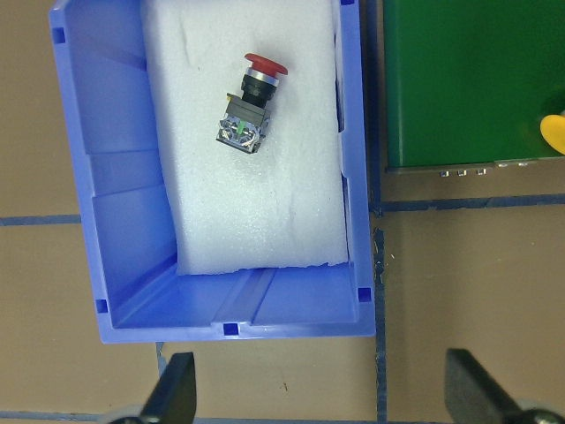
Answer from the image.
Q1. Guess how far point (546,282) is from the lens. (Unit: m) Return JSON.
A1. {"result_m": 0.391}

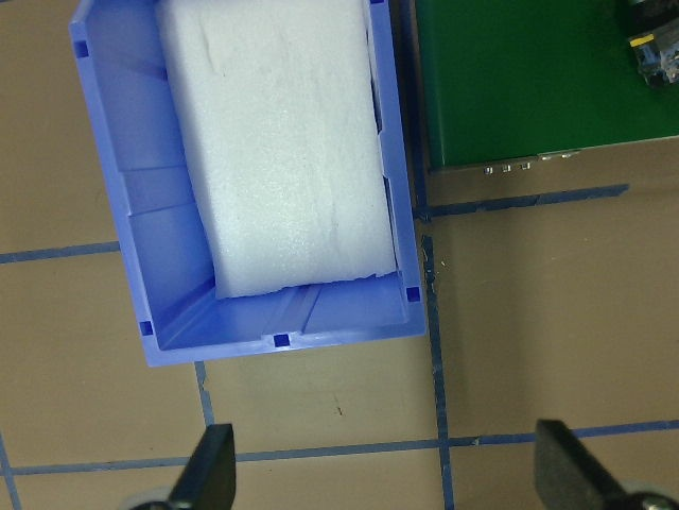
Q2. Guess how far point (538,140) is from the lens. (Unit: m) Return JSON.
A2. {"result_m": 0.365}

